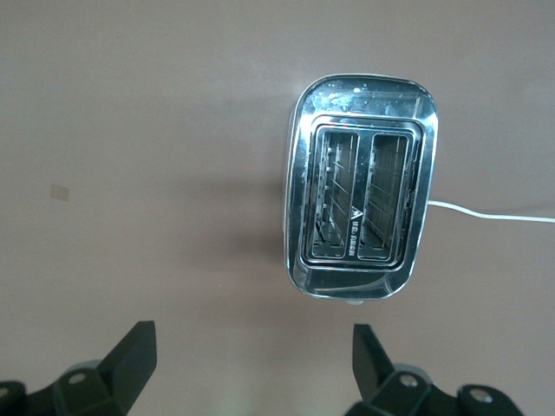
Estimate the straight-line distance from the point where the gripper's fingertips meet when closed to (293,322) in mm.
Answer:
463

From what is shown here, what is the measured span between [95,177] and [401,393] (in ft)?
1.845

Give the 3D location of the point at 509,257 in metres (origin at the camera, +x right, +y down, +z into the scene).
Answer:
(0.398, 0.084, 0.577)

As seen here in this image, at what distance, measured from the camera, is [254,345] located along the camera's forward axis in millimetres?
613

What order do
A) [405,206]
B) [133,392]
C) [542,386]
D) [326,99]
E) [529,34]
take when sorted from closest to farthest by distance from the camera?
[133,392], [326,99], [405,206], [529,34], [542,386]

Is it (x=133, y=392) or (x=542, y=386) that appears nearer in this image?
(x=133, y=392)

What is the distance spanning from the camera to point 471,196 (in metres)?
0.551

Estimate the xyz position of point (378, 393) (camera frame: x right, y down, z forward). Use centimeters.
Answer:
(3.0, 5.6, 10.2)

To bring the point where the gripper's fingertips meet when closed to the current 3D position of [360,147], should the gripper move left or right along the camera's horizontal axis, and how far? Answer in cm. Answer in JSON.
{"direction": "right", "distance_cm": 9.5}

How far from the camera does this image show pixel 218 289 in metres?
0.587

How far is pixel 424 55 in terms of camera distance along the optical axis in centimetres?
50.1

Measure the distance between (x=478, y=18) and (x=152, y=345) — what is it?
0.595 m

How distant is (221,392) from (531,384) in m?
0.591

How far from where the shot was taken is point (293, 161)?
357mm

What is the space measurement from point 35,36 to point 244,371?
2.120ft

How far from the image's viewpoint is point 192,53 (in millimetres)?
498

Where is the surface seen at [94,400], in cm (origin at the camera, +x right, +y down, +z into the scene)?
(-5.3, 5.5, 9.6)

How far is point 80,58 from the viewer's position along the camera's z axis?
49.9cm

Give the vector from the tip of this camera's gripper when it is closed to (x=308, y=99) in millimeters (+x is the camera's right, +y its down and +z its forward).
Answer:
(40, -172, 177)

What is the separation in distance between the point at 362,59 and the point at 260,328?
481mm

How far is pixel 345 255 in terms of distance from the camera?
1.246 ft

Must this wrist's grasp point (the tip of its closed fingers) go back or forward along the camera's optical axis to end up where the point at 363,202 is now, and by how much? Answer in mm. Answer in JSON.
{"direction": "forward", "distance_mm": 202}

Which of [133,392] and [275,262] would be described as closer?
[133,392]

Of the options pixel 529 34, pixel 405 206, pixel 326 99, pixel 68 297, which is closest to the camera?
pixel 326 99

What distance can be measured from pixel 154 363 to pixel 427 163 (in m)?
0.318

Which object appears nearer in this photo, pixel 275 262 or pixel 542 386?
pixel 275 262

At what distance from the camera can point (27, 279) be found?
577 mm
